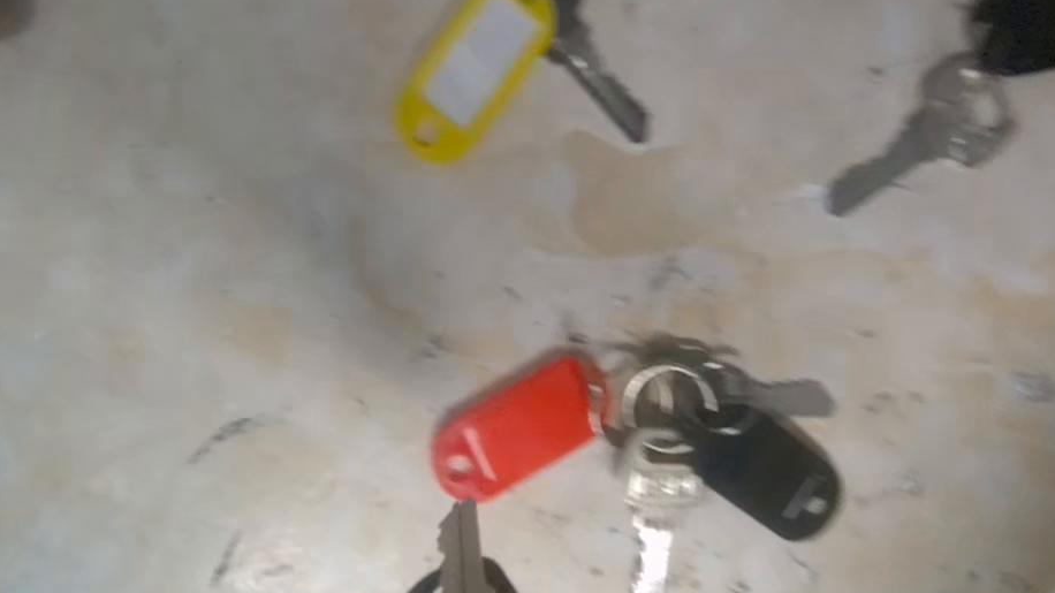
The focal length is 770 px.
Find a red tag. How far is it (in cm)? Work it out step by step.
Location: (532, 419)
Edge pixels: (437, 477), (603, 380)
Size in pixels = sqrt((603 - 437)**2 + (477 - 380)**2) = 192 px
Real size ~ 4.8 cm
Distance = focal length * real size / size in pixels = 770 * 4.8 / 192 = 19.2 cm
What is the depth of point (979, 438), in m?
0.204
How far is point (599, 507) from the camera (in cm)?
20.0
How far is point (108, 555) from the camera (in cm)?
19.4
